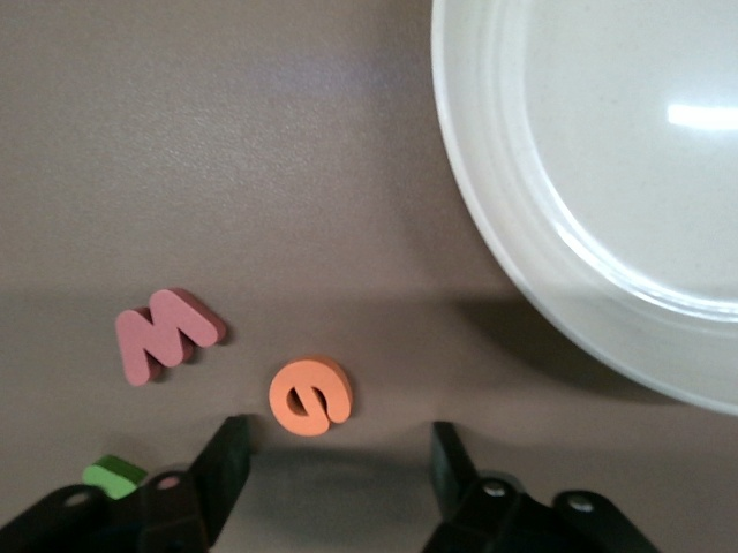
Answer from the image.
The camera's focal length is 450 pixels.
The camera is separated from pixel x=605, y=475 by 0.147 meters.
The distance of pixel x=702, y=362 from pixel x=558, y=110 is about 0.084 meters.
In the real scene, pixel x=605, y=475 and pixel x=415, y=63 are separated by 0.147 meters, point to point.
